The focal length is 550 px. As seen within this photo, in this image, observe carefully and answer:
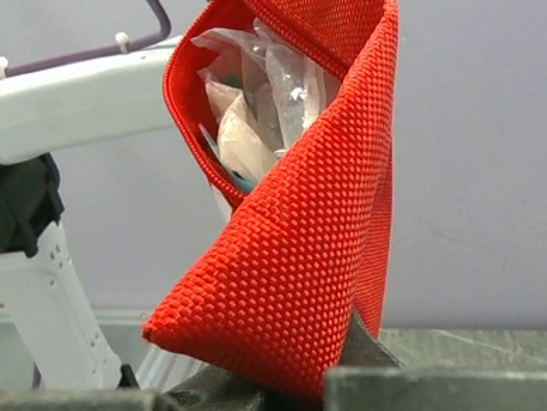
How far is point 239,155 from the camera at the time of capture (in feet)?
0.489

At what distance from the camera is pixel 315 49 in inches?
5.10

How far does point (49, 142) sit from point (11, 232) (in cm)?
7.9

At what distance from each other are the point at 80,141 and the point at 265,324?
1.205ft

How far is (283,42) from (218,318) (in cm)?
9.0

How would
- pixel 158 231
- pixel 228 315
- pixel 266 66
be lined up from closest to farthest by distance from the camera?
1. pixel 228 315
2. pixel 266 66
3. pixel 158 231

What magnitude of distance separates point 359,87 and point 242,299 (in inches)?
1.65

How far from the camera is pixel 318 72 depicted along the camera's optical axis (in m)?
0.135

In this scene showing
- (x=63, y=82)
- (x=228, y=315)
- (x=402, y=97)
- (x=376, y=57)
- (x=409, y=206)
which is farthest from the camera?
(x=409, y=206)

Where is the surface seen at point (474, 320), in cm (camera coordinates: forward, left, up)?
(79.3, -30.1, -17.2)

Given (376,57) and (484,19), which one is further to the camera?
(484,19)

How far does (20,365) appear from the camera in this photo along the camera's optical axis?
85.3cm

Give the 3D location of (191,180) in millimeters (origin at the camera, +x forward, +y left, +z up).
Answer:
(789, 111, 33)

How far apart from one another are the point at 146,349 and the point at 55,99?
534mm

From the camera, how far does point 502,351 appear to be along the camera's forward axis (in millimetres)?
729

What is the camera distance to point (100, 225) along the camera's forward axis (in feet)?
2.843

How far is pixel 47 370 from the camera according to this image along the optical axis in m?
0.522

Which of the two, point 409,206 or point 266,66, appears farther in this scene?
point 409,206

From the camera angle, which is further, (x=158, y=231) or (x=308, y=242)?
(x=158, y=231)

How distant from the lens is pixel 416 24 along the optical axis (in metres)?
0.609

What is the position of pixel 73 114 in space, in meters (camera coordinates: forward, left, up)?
(0.401, 0.136, 0.062)

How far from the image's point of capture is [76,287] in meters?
0.519

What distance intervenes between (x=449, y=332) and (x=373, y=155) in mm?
751
